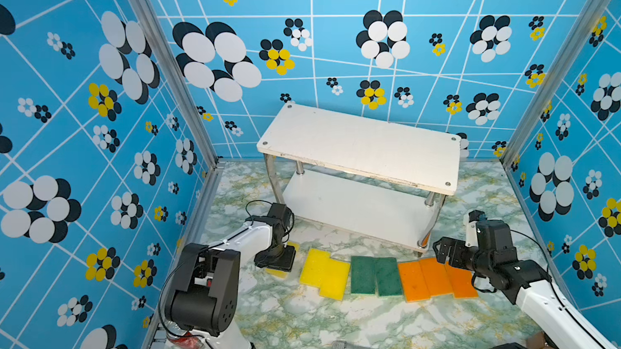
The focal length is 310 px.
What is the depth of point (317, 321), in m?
0.847
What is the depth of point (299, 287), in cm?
90.7
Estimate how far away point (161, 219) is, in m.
0.937
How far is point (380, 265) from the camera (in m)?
0.930
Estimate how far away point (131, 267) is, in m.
0.803
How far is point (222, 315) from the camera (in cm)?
47.5
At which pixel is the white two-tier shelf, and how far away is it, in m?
(389, 190), 1.059 m
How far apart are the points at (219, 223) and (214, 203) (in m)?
0.099
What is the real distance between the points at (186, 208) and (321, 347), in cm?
67.5
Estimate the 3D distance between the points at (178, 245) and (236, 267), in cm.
65.6
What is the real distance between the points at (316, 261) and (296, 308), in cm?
14.7
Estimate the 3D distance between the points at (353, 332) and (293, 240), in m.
0.343
